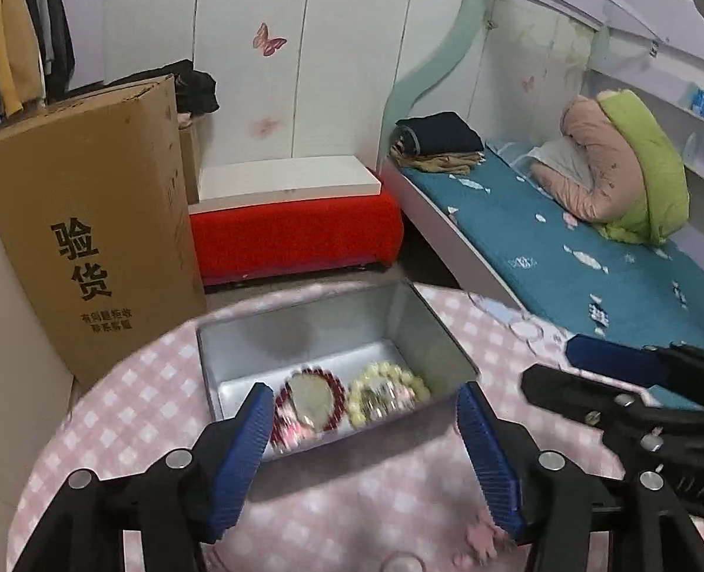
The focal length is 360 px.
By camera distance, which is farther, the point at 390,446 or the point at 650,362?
the point at 390,446

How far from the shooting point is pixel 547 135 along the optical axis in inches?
66.67

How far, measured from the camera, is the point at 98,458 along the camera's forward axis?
0.188m

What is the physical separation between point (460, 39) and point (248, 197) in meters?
1.105

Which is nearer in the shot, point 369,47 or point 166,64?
point 166,64

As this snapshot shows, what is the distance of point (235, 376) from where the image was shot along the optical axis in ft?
0.814

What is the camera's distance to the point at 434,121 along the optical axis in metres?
1.343

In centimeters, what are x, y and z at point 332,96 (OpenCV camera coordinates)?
(-8.6, -76.4, 132.5)

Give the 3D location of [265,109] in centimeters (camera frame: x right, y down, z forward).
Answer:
(-34.2, -69.0, 128.2)

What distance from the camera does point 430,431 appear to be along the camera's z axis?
0.699ft

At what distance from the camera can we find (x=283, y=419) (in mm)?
228

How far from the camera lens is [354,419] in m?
0.235

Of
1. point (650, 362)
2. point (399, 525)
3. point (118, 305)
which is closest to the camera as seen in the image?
point (650, 362)

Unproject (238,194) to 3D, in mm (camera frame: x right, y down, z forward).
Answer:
(-384, -308, 1159)

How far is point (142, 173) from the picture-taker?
61.6 cm

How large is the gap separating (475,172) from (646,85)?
1.102 meters

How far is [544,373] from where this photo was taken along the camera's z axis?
0.424 feet

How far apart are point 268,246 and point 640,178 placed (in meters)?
1.410

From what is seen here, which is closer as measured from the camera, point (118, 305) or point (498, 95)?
point (118, 305)

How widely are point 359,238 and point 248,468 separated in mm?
1298

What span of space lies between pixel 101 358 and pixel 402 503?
1.004m

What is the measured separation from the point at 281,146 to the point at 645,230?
5.017ft

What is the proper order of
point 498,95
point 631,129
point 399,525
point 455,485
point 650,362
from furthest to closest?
point 498,95
point 631,129
point 455,485
point 399,525
point 650,362
